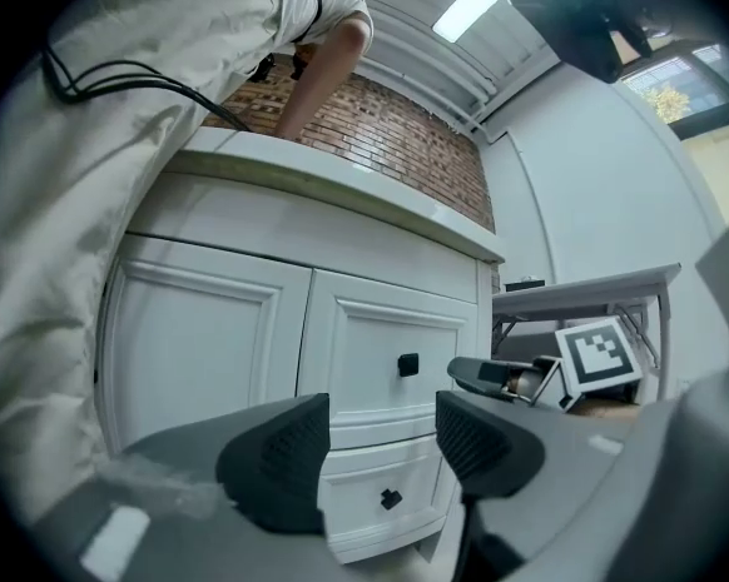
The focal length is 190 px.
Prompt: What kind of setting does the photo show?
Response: The photo shows an indoor room with a brick-patterned wall and white walls.

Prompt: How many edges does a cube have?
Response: A cube has twelve edges.

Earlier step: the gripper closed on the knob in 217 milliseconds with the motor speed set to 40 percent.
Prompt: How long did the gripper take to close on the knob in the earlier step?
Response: 217 milliseconds.

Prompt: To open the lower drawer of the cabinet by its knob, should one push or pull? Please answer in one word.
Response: Pull.

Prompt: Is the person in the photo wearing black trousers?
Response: No, the person is wearing light-coloured trousers.

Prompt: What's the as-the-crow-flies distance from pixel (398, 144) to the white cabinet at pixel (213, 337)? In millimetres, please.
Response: Approximately 1341 millimeters

